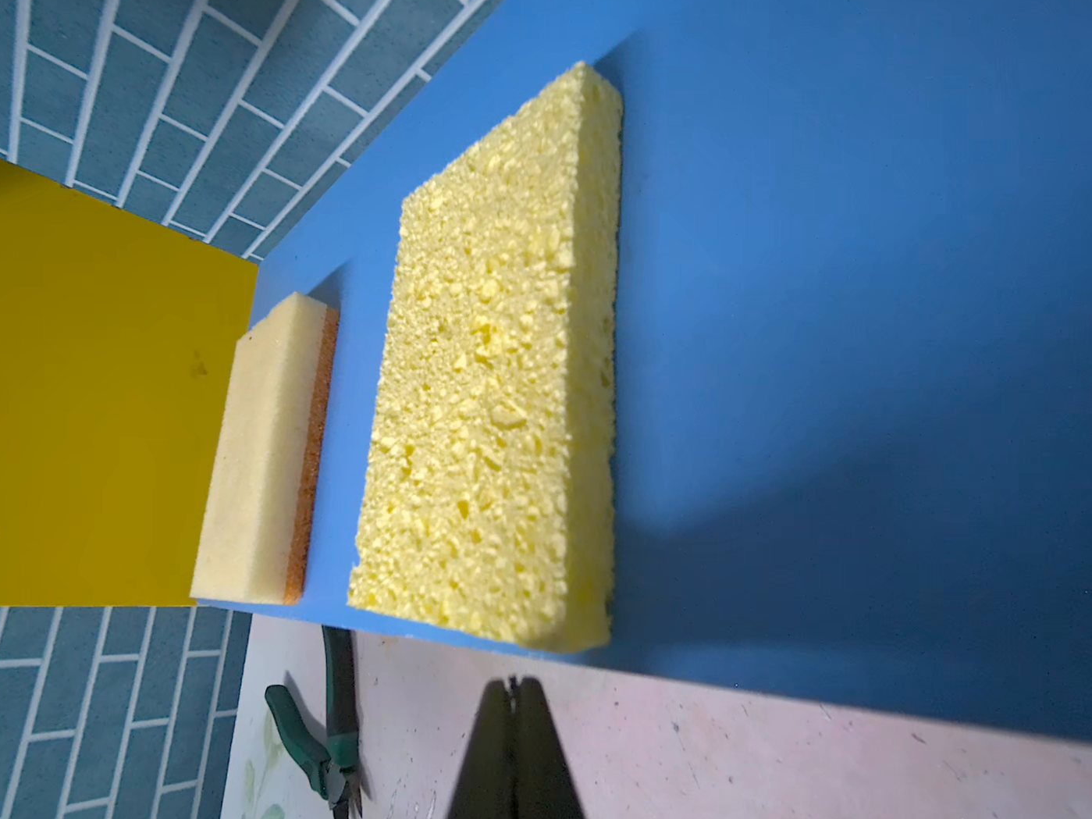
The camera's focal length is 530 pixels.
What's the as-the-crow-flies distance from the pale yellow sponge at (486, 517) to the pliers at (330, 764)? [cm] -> 38.2 centimetres
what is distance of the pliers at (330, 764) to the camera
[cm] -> 39.1 centimetres
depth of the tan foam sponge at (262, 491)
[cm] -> 19.9 centimetres
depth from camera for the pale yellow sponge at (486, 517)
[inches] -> 4.4 inches
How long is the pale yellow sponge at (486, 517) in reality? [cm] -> 11.8 centimetres
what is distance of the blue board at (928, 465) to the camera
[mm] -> 72 millimetres
